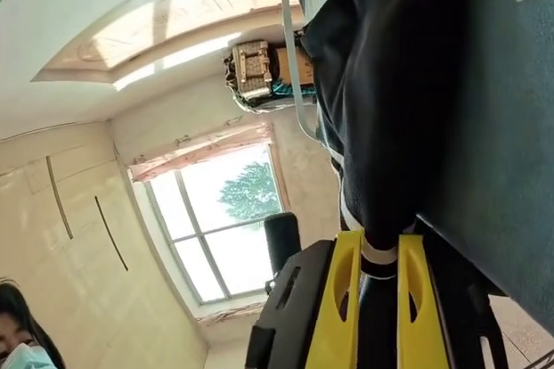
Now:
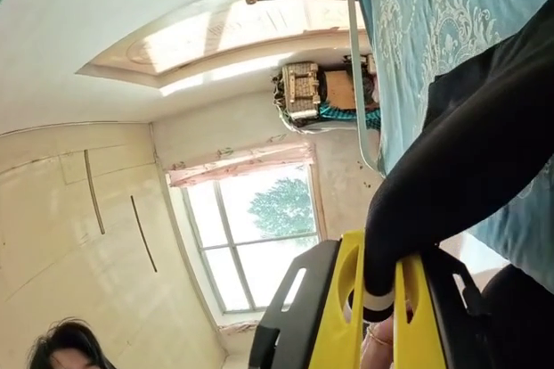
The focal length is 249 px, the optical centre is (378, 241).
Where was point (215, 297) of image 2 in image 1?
[190, 289]
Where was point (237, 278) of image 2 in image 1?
[208, 267]
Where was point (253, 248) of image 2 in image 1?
[221, 235]
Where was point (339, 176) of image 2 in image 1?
[300, 154]
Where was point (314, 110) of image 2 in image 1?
[267, 89]
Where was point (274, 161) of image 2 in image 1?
[232, 144]
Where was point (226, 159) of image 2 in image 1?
[185, 148]
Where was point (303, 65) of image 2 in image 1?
[253, 44]
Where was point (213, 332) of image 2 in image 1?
[192, 326]
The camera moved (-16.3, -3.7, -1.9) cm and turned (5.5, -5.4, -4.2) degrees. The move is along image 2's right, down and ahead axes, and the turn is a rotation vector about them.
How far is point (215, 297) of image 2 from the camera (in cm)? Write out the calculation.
Same point in image 1: (190, 289)
Lens distortion: too large to triangulate
Depth by eye ~ 487.4 cm
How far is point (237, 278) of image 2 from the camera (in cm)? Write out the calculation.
Same point in image 1: (208, 267)
Lens distortion: too large to triangulate
Depth by eye ~ 487.4 cm
